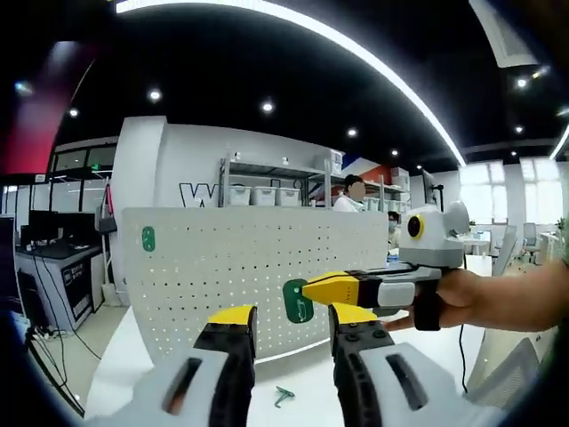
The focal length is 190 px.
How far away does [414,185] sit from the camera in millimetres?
4706

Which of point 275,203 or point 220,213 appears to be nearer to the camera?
point 220,213

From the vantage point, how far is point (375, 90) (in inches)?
83.35

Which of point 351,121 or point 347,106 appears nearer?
point 347,106

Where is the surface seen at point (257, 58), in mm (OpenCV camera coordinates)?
(-384, -1923, 1634)

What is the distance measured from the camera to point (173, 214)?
0.29m

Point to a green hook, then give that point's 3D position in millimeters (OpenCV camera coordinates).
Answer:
(148,238), at (-253, 38, 266)

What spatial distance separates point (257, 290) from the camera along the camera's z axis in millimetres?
362

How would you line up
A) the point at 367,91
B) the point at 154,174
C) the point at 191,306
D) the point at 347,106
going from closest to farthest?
the point at 191,306 → the point at 154,174 → the point at 367,91 → the point at 347,106

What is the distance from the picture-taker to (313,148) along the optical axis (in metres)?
3.47

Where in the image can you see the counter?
(302,382)

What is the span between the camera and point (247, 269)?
13.93 inches

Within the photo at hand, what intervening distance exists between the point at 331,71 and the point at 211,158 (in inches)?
83.61

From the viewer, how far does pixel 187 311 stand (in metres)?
0.29

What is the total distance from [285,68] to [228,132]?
4.448ft

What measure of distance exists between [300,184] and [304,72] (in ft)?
6.19

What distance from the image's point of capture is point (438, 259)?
134mm

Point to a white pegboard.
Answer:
(230, 267)

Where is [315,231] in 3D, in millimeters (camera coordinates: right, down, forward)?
(59, 32, 426)

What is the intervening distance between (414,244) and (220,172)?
2809mm
